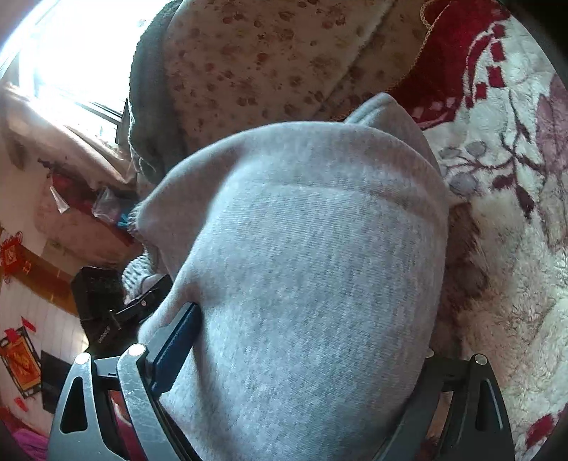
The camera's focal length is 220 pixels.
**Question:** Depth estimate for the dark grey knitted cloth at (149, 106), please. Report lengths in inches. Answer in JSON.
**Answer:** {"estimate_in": 19.2}

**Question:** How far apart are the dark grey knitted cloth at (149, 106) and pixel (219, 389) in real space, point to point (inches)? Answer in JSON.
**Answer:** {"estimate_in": 29.5}

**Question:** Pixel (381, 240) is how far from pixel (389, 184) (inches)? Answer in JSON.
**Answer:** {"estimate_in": 1.0}

